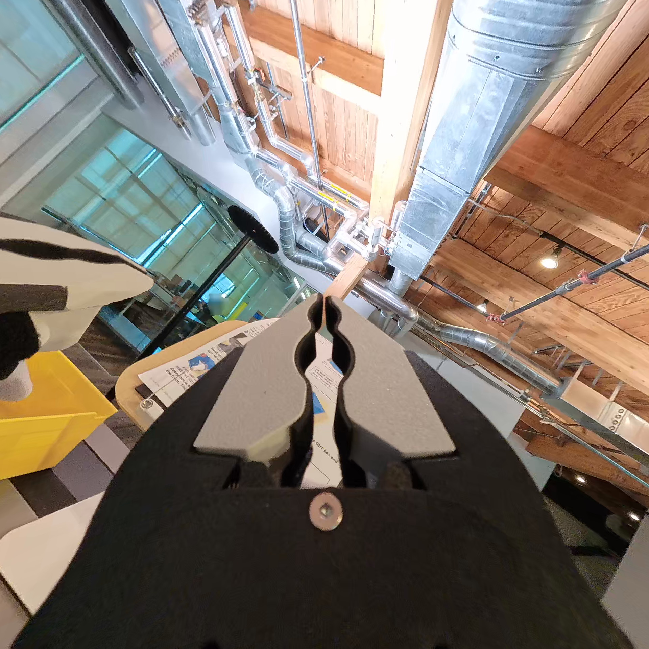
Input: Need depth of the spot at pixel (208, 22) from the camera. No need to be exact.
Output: The spot at pixel (208, 22) sits about 196cm away.
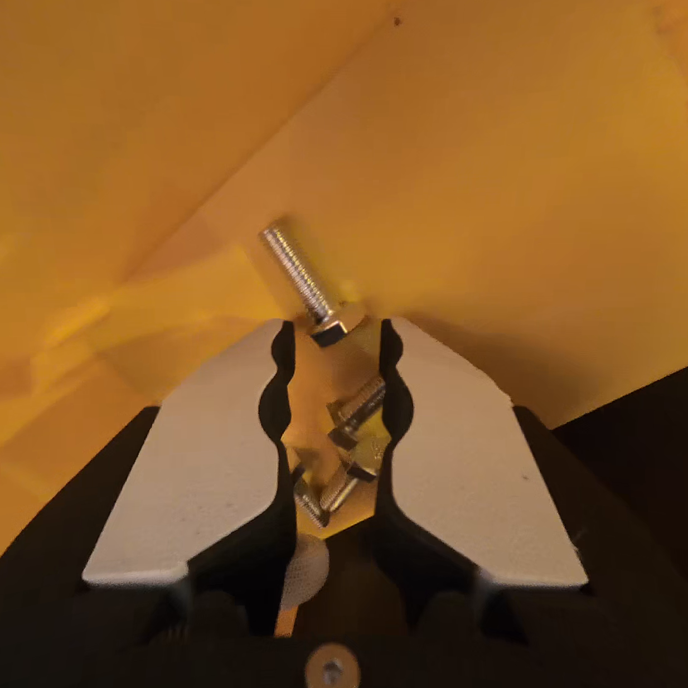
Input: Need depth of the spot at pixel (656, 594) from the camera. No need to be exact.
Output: The spot at pixel (656, 594) sits about 6cm away.
